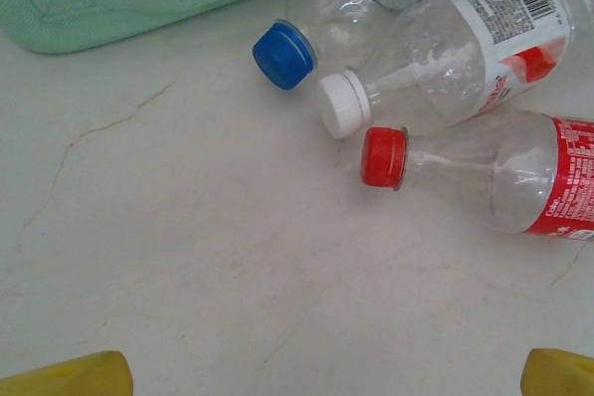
Prompt: If the white-capped bottle located at [458, 62] is tapped gently on its right side as the camera sees it, so it shifts a bit, are the blue-capped bottle located at [328, 37] and the white-capped bottle located at [458, 62] closer together or further apart afterwards?
Response: Closer together.

Prompt: Looking at a see-through print of this image from the printed side, is the red-capped bottle located at [537, 176] to the right or left of the blue-capped bottle located at [328, 37]?
Response: Right.

Prompt: Which direction, right or left, do you sweep the white-capped bottle located at [458, 62] to get it farther from the gripper, as the camera sees it?
Response: Right.

